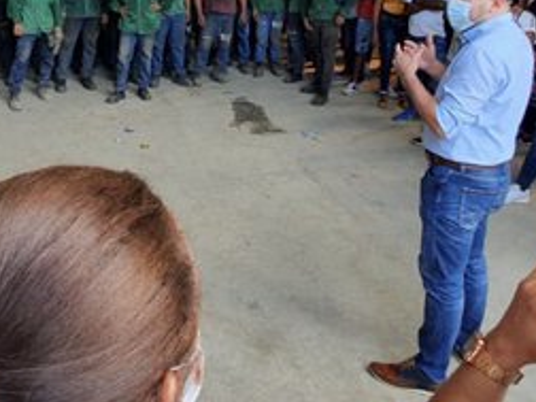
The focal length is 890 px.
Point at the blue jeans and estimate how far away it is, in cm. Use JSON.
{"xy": [454, 258], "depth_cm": 338.7}
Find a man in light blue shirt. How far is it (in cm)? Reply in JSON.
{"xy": [464, 162], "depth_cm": 328.0}
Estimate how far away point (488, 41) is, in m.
3.173
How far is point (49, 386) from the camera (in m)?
1.259
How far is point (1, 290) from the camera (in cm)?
127.9
